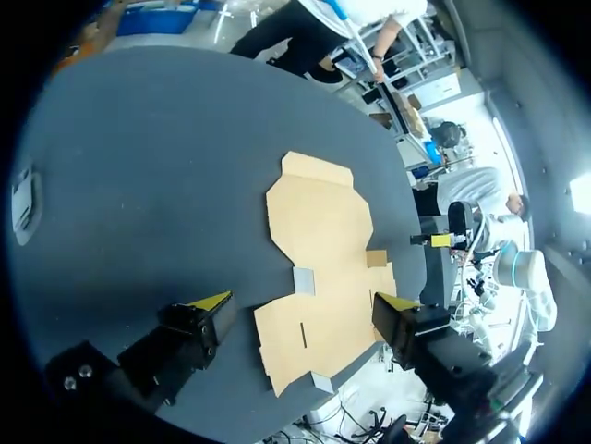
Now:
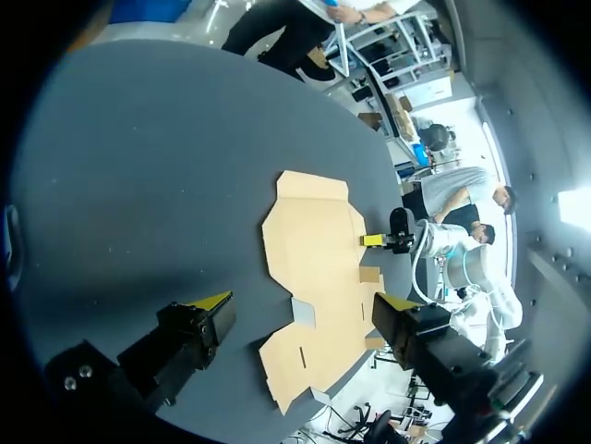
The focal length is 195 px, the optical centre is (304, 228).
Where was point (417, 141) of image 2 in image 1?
[429, 139]
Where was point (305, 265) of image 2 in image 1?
[307, 239]
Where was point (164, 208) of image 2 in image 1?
[177, 176]
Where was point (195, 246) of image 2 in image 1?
[201, 209]
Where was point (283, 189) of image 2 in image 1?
[287, 167]
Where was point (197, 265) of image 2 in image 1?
[202, 227]
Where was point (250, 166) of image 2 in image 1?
[255, 146]
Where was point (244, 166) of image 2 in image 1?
[249, 147]
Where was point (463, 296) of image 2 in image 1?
[480, 293]
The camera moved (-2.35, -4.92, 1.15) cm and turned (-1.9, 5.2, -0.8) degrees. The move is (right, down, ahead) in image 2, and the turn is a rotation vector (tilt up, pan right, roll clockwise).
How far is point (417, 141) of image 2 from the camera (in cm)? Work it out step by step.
In image 1: (429, 139)
Lens distortion: too large to triangulate
Depth by eye ≈ 155.6 cm
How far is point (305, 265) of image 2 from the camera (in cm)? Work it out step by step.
In image 1: (307, 239)
Lens distortion: small
With the camera's turn undone = (307, 239) rotated by (1.9, -5.2, 0.8) degrees = (289, 232)
Disparity in y = 232 - 265 = -33 px
Pixels from centre = 232 - 228 = 4 px
Depth = (focal length * move down - pixels from centre * move ahead) / disparity = (195 * (-4.92) - 4 * 1.15) / (-33) = (-959.4 - 4.6) / (-33) = -964 / (-33) = 29.2 cm
